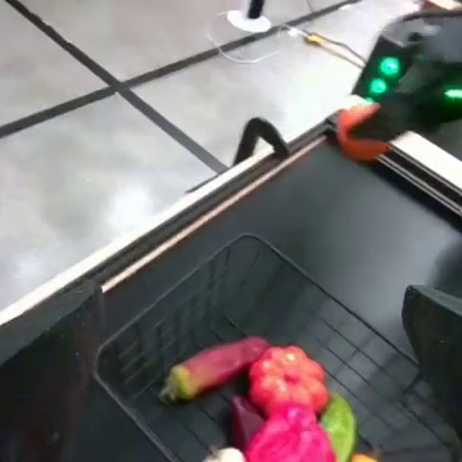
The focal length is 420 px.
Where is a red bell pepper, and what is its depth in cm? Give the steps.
Pixel: (285, 374)
Edge pixels: (250, 382), (323, 377)
Apparent span = √((323 − 250)² + (382 − 377)²) = 73 px
Physical span ≈ 7.7 cm
Distance from the camera = focal length × physical span / apparent span = 420 × 7.7 / 73 = 44.3 cm
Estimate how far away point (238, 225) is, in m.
0.626
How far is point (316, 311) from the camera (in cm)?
55.1
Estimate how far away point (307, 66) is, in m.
2.827
